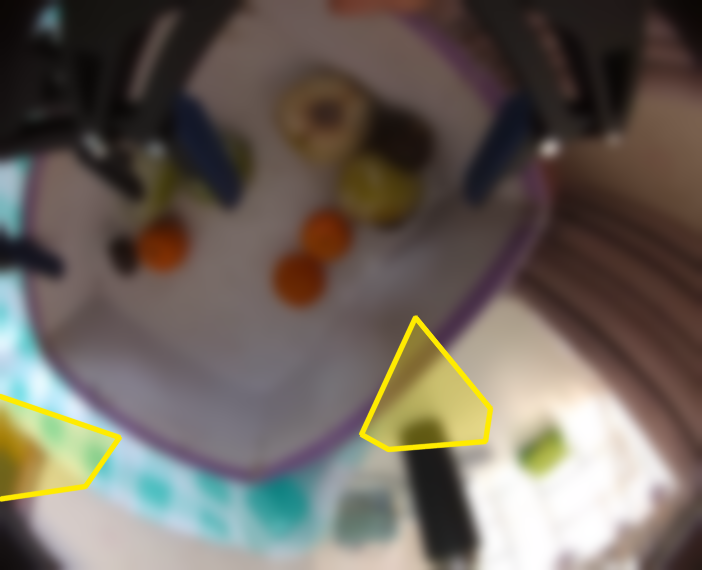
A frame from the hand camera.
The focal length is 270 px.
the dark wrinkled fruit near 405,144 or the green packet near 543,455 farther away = The green packet
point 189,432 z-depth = 19 centimeters
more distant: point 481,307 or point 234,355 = Point 234,355
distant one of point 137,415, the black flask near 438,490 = The black flask near 438,490
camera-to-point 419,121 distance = 15 centimeters
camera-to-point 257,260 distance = 22 centimeters
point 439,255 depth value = 17 centimeters
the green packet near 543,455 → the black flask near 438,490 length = 45 centimeters
